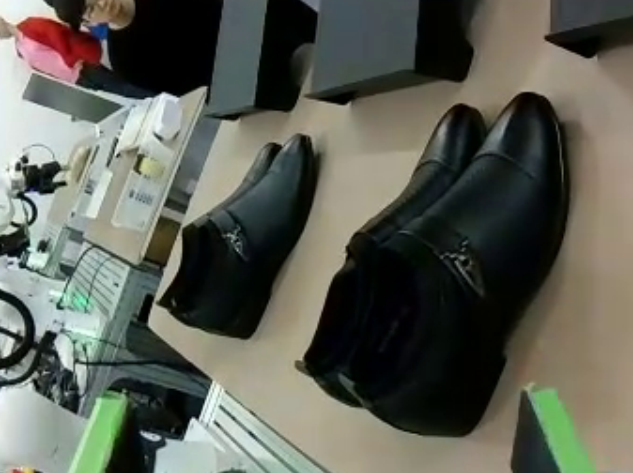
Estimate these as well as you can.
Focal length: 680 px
Depth-wise, which is further back, pixel (132, 188) or pixel (222, 145)?
Answer:
Pixel (132, 188) is farther.
quick check: pixel (151, 106) or pixel (130, 282) closer to cam?
Answer:
Pixel (130, 282), it seems.
Taking depth into account, what's the distance between pixel (626, 83) and pixel (222, 145), in m?
Answer:
Around 0.86 meters.
How far back from the lens is pixel (299, 164), in m?
Answer:
Pixel (299, 164) sits about 0.83 meters away.
At what distance from the camera does pixel (322, 274) appear, in m?
Answer:
About 0.75 meters.
What's the depth to pixel (626, 83), in m?
Answer:
It's about 0.46 meters away.
